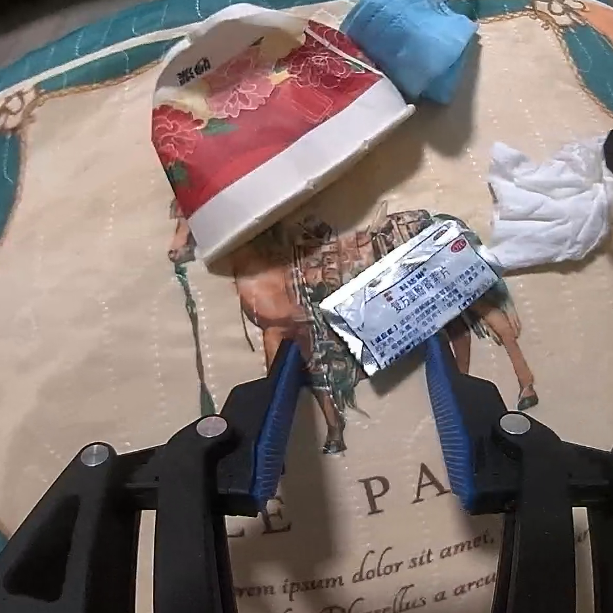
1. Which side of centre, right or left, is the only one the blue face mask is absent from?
Left
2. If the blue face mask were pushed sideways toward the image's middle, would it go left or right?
Left
